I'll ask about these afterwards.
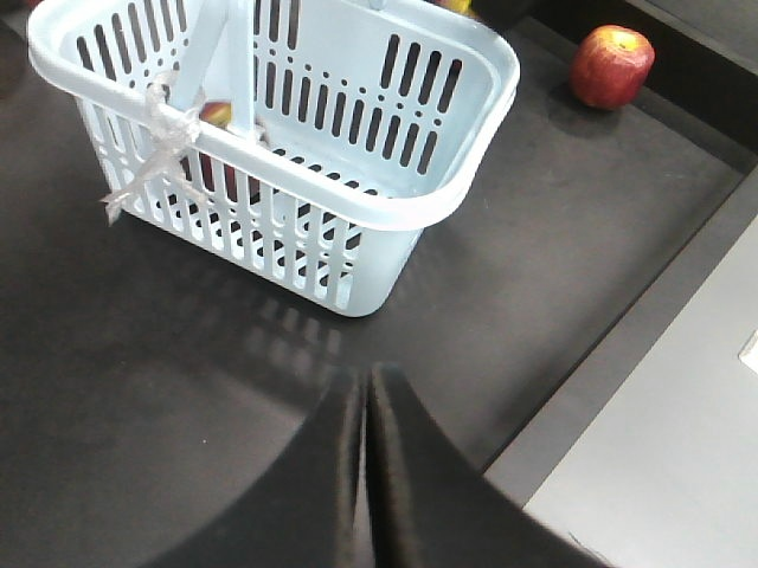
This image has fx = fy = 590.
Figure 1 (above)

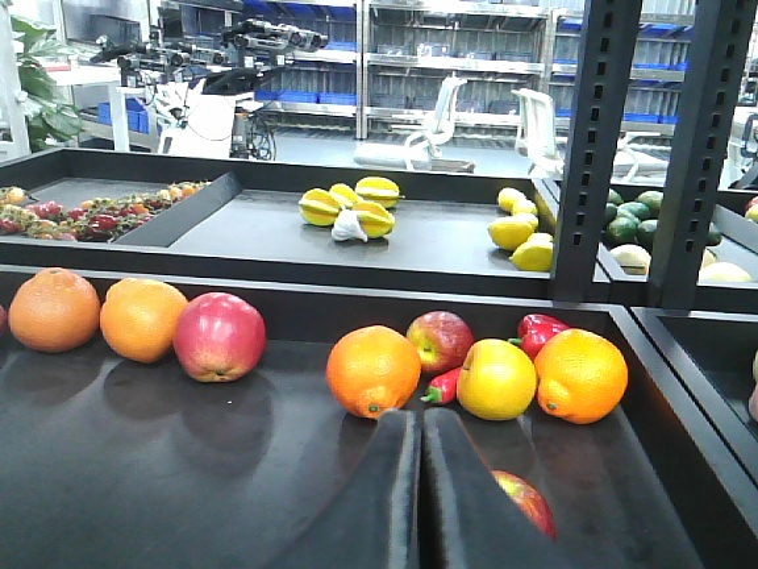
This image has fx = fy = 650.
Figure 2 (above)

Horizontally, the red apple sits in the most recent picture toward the left.
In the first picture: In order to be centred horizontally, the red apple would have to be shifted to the left.
